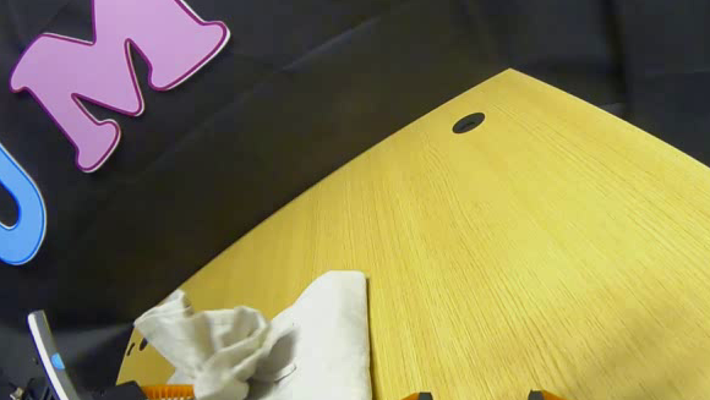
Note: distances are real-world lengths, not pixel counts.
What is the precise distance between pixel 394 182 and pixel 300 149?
21.9 cm

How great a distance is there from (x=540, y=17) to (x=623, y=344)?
0.613 metres

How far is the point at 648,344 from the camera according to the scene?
0.171m

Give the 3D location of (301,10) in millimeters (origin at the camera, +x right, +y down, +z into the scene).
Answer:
(-102, -323, 538)

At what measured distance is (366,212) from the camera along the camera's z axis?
53.8 cm

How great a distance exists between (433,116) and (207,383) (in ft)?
1.883

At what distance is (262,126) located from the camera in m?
0.650

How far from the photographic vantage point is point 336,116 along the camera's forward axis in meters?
0.668

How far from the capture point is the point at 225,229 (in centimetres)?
75.9

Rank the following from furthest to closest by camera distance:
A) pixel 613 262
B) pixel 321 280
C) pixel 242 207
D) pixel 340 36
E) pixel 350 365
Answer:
pixel 242 207 > pixel 340 36 > pixel 321 280 > pixel 350 365 > pixel 613 262

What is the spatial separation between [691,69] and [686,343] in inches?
20.87

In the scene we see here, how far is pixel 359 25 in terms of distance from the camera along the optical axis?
571 mm

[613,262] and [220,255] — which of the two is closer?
[613,262]

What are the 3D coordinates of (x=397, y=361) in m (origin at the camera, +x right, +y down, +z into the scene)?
(0.028, 0.149, 0.296)

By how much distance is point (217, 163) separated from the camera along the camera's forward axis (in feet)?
2.198

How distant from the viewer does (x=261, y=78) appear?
596mm

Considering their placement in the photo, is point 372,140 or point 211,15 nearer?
point 211,15

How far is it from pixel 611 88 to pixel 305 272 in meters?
0.614

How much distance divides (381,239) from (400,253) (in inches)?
2.06

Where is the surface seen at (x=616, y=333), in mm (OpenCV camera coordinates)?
(159, 95, 193)

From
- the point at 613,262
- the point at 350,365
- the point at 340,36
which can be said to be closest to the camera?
the point at 613,262

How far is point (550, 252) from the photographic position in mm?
284

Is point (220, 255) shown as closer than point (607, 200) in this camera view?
No
